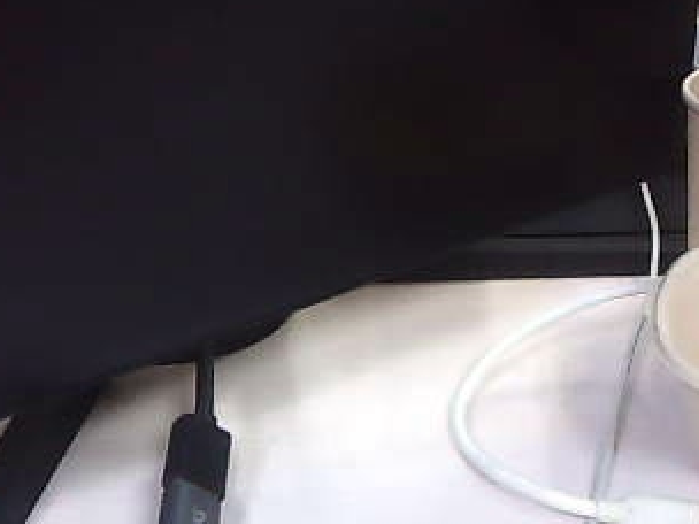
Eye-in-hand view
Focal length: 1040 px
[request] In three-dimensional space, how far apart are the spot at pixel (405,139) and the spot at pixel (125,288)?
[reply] 10.6 cm.
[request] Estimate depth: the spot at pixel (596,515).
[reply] 31.8 cm.
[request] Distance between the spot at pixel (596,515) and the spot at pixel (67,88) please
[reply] 20.0 cm.
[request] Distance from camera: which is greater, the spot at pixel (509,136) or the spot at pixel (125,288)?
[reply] The spot at pixel (509,136).
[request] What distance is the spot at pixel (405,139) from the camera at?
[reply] 36.0 cm.
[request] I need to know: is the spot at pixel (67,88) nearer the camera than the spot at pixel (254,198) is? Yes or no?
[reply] Yes.
